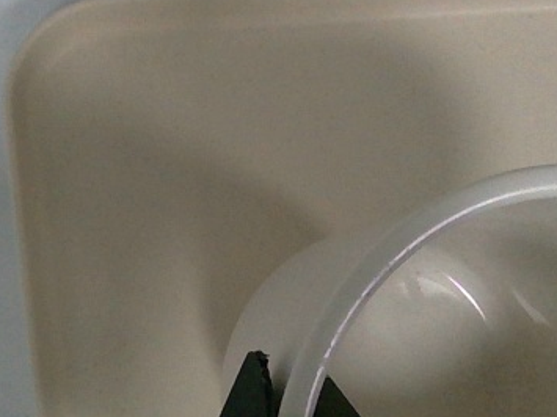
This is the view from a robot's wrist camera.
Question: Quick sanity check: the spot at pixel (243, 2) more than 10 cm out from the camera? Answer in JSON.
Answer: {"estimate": true}

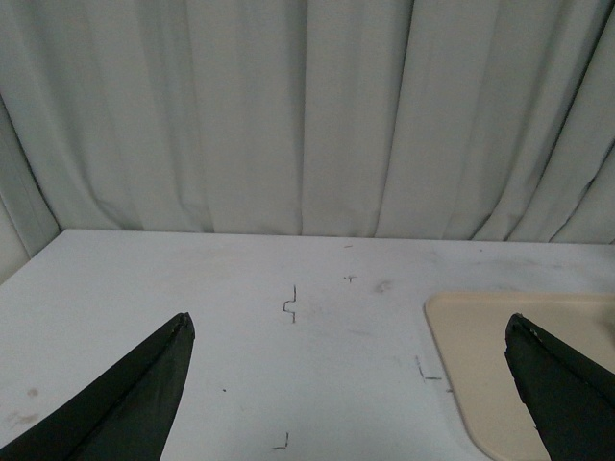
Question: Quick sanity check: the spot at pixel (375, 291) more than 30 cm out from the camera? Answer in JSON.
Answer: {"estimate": true}

